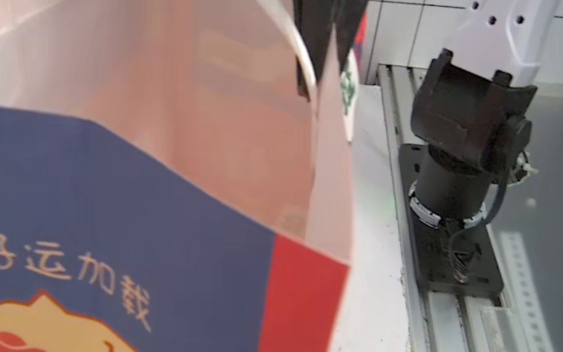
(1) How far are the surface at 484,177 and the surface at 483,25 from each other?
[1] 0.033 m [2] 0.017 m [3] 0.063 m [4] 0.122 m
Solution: 4
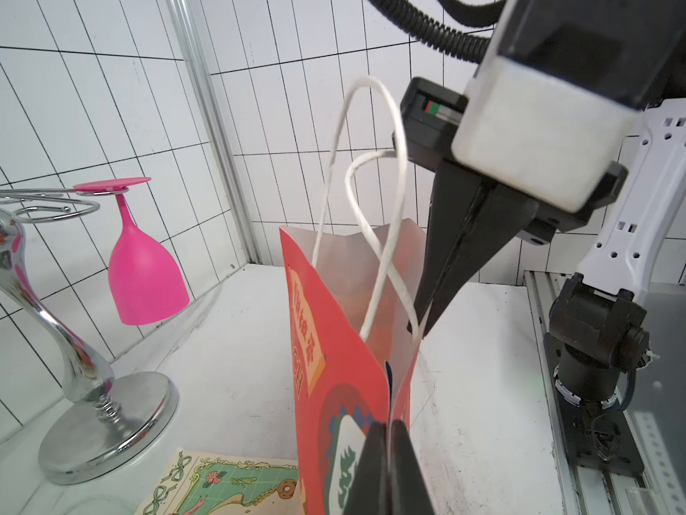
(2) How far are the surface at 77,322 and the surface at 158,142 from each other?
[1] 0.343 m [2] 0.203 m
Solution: 1
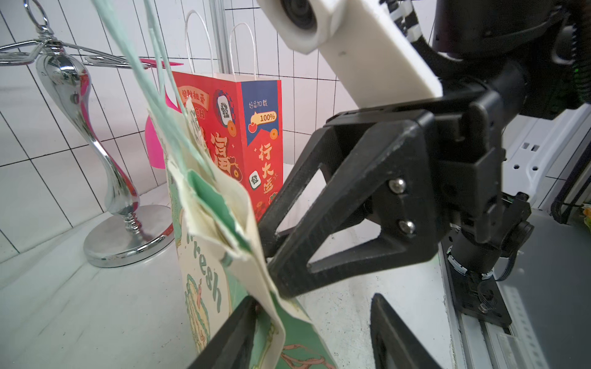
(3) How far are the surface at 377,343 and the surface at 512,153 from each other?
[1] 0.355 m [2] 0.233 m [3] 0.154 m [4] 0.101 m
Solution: 1
